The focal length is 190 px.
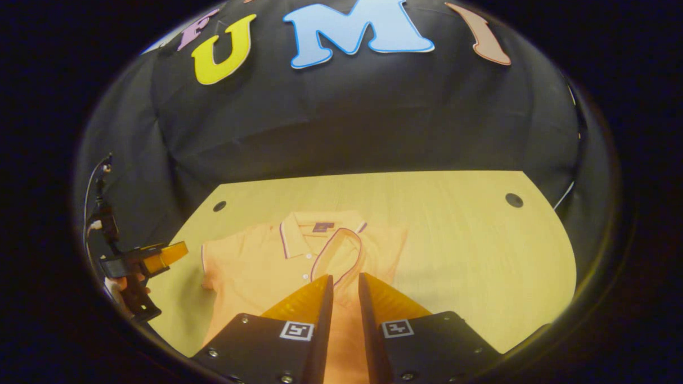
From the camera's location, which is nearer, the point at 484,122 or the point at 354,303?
the point at 354,303

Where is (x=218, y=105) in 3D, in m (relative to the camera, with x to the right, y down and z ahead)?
(-0.427, -0.346, 0.446)

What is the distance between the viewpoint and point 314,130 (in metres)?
0.49

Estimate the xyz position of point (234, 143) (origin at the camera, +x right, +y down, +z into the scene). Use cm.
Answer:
(-38.3, -20.0, 54.4)

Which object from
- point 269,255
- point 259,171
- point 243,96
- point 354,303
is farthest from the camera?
point 259,171

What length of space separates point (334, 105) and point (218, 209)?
0.51 metres

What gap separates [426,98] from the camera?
37.8 centimetres

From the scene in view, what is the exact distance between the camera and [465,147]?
0.45 metres

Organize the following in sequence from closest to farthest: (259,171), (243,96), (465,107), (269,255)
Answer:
(269,255) → (465,107) → (243,96) → (259,171)

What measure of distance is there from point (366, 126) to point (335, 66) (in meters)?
0.21

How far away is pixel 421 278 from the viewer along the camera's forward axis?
0.23m

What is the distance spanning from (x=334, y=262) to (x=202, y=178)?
715 mm

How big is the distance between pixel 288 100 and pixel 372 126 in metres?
0.25

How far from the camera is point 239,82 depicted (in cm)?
39.6

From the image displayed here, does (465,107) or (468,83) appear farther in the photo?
(465,107)

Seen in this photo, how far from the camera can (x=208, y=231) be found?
0.40 meters

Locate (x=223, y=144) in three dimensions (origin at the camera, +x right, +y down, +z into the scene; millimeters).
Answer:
(-437, -206, 545)

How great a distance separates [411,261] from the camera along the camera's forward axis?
26.0 centimetres

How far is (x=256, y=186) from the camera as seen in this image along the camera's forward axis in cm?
59.8

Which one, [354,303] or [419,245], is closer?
[354,303]

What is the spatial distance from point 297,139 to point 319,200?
22.6cm

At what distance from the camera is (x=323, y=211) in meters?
0.42

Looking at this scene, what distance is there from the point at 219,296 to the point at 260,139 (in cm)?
51.2
